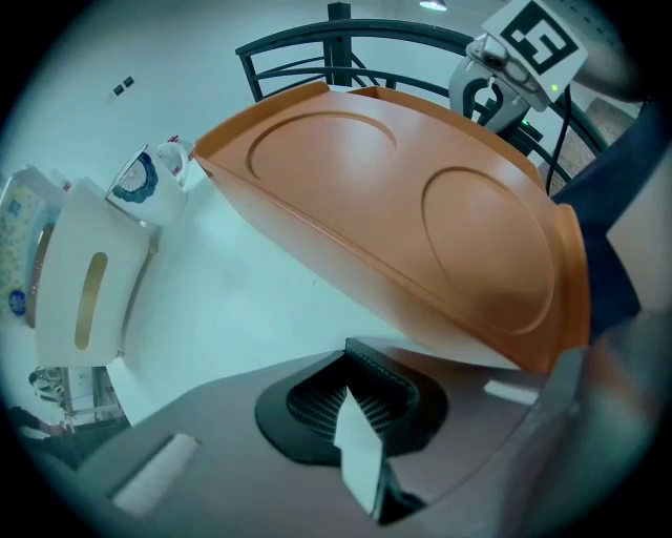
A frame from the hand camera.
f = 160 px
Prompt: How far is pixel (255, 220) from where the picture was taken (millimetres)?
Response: 104mm.

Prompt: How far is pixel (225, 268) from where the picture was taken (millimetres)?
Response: 126mm.

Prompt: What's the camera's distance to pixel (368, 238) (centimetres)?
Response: 5.0cm.

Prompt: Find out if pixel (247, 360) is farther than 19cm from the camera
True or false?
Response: False.

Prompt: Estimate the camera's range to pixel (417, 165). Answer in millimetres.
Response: 64mm.

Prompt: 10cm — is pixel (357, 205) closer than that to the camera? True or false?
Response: True.

